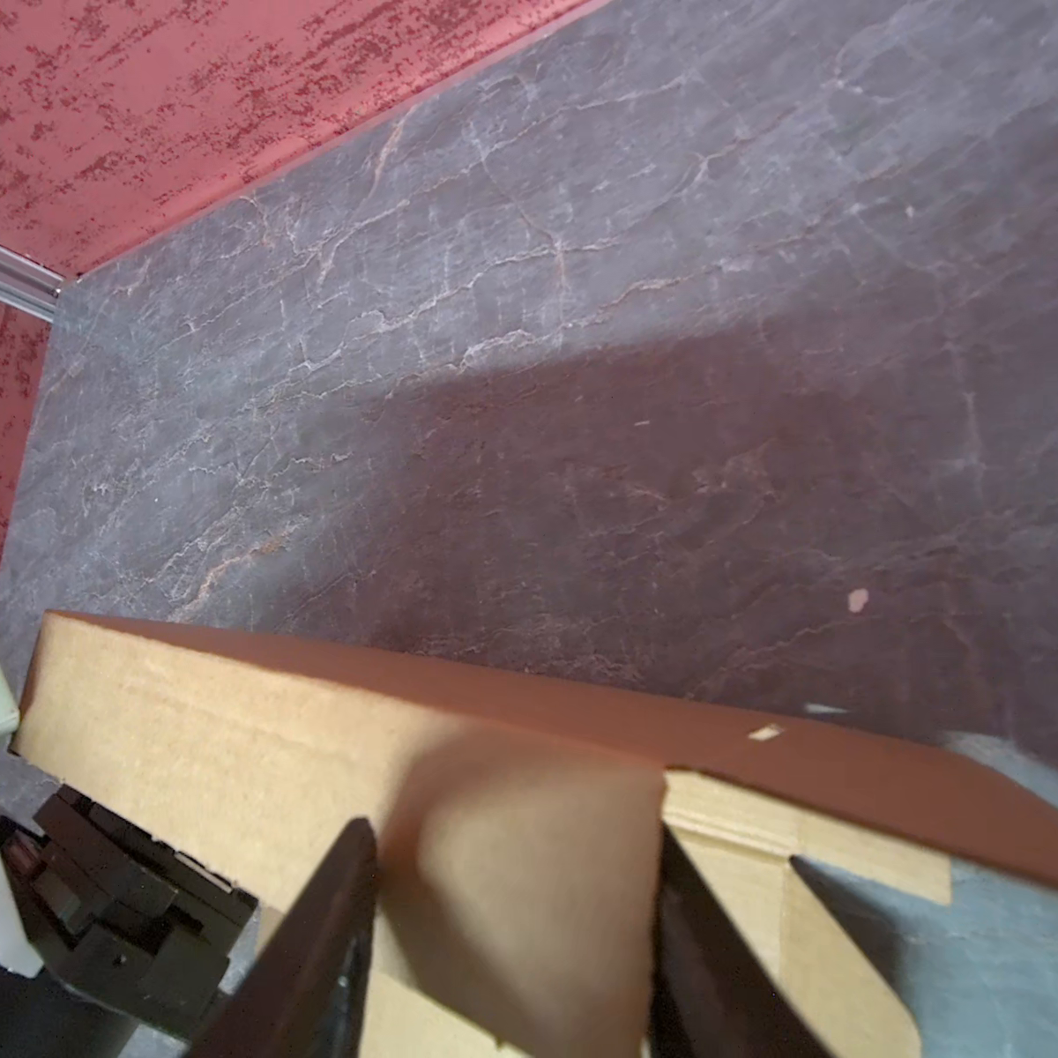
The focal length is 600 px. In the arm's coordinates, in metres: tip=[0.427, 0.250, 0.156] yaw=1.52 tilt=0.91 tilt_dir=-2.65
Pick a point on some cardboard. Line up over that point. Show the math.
Cardboard: pixel (234, 736)
Spot straight below the gripper: (490, 853)
Offset right in the image ≈ -0.055 m
Offset up in the image ≈ 0.015 m
Image right, in the arm's axes = (cos(yaw), sin(yaw)) = (cos(1.52), sin(1.52)) = (0.051, 0.999)
Image up, in the arm's axes = (-sin(yaw), cos(yaw)) = (-0.999, 0.051)
Move = offset right × image right + offset up × image up = -0.055 × (0.051, 0.999) + 0.015 × (-0.999, 0.051) = (-0.018, -0.054) m
Target = tip + move = (0.427, 0.250) + (-0.018, -0.054) = (0.409, 0.196) m
Distance to move = √((-0.018)² + (-0.054)²) = 0.057 m
Lined up to begin with (within 0.02 m)? 0.057 ≥ 0.02, so no
